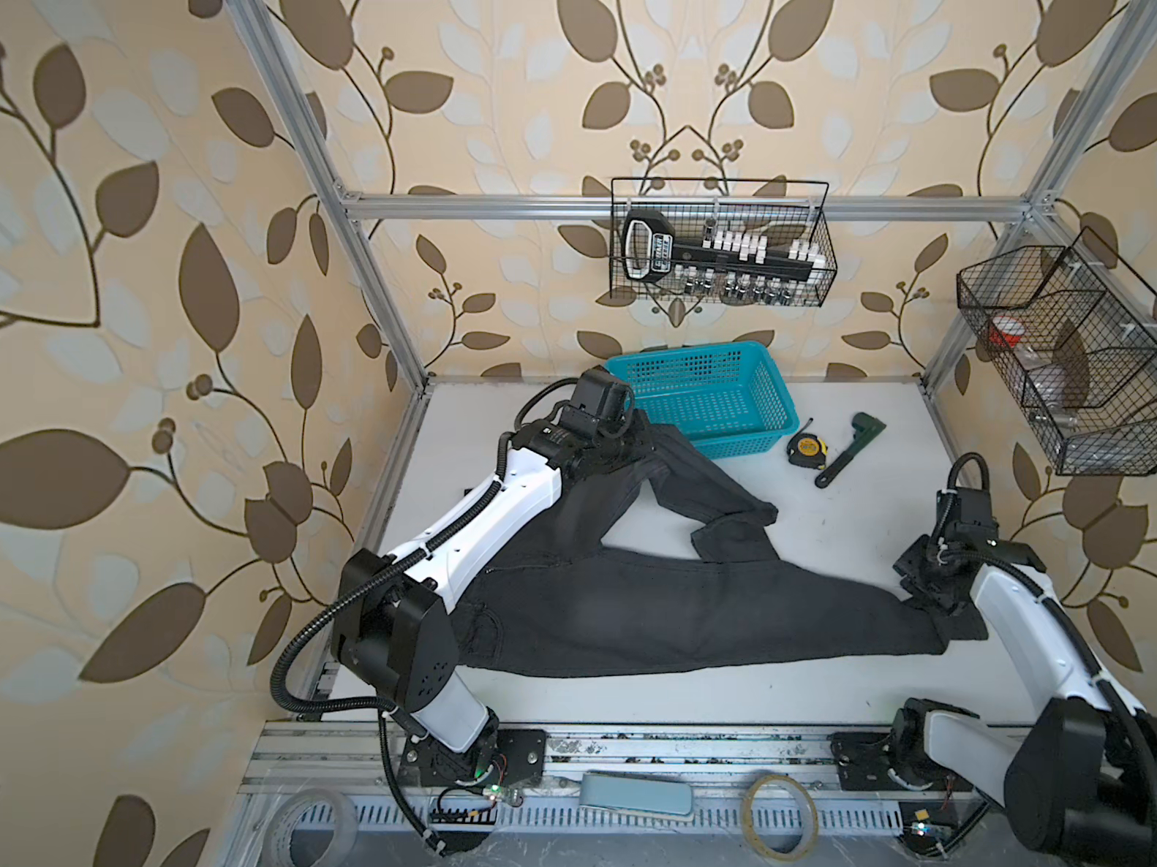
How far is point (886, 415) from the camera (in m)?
1.162
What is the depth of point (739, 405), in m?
1.187
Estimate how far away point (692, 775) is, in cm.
74.6
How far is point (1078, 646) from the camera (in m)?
0.468
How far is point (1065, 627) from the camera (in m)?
0.493
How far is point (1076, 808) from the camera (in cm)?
40.8
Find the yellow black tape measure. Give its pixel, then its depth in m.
(807, 449), 1.072 m
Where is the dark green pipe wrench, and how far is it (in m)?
(865, 425), 1.128 m
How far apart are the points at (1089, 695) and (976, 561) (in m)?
0.169
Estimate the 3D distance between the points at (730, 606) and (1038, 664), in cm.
46.5
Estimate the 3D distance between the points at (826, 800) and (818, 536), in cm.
40.7
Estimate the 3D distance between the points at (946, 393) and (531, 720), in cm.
110.3
